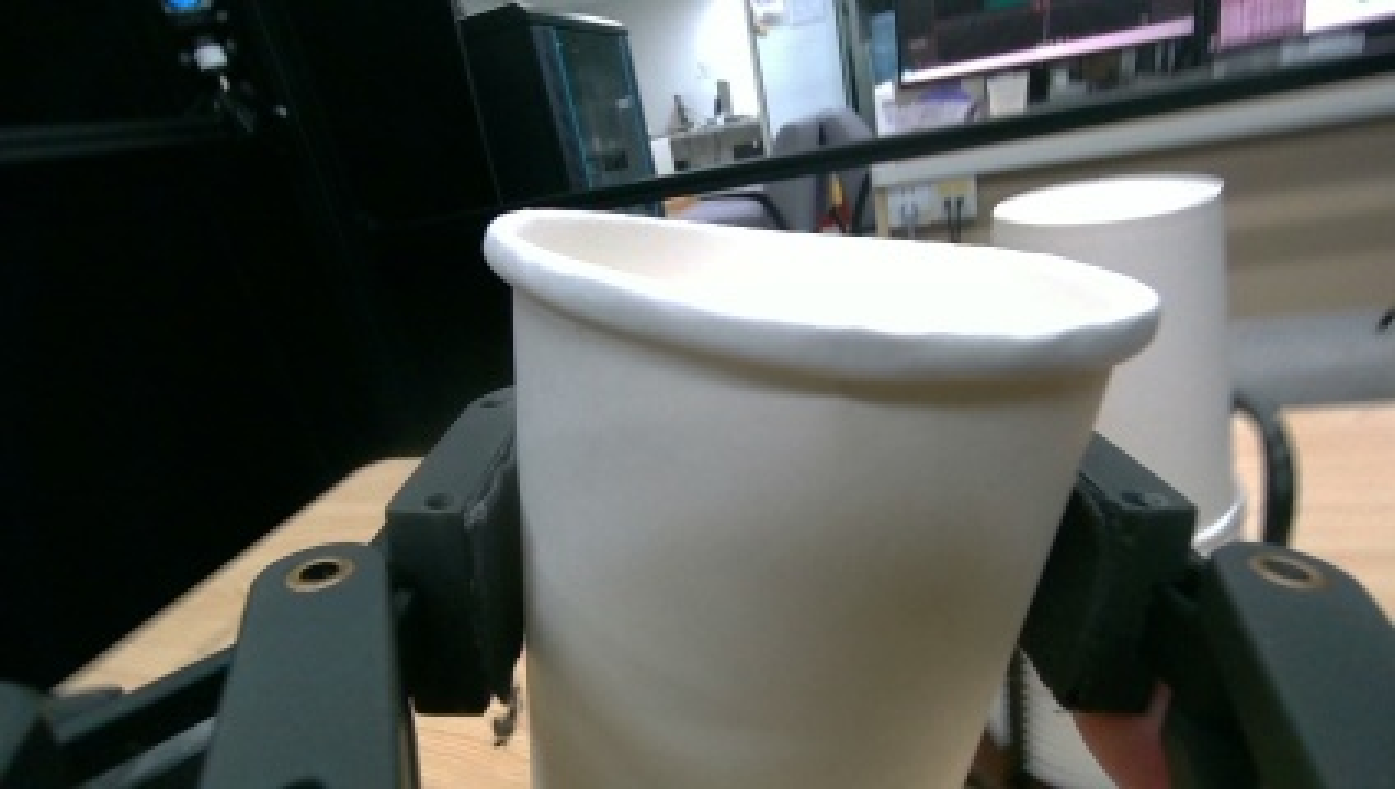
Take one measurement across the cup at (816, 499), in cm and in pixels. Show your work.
Actual size ≈ 5.0 cm
Edges: (524, 499), (1064, 499)
Size in pixels = 1064 − 524 = 540 px
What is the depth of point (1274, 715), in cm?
5.1
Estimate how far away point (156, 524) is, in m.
1.08
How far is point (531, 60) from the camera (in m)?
1.33
